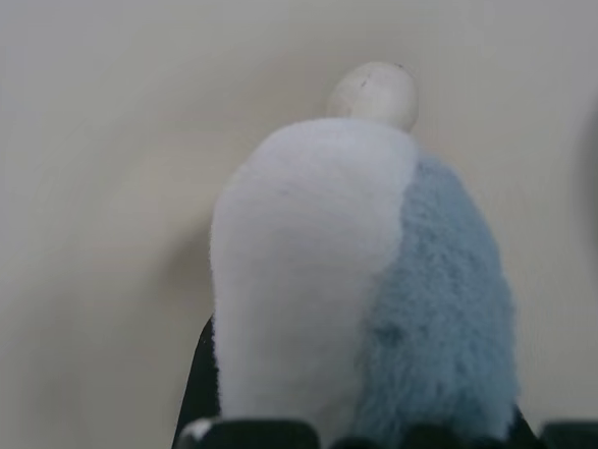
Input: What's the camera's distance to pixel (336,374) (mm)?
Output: Maybe 76 millimetres.
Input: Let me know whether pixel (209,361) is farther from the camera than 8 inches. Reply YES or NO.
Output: NO
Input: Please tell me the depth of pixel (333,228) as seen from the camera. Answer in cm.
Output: Looks like 7.5 centimetres.
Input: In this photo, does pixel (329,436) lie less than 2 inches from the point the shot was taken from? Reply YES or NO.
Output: NO
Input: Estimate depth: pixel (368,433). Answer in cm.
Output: I'd say 7.1 centimetres.
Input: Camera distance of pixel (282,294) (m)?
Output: The depth is 0.079 metres.
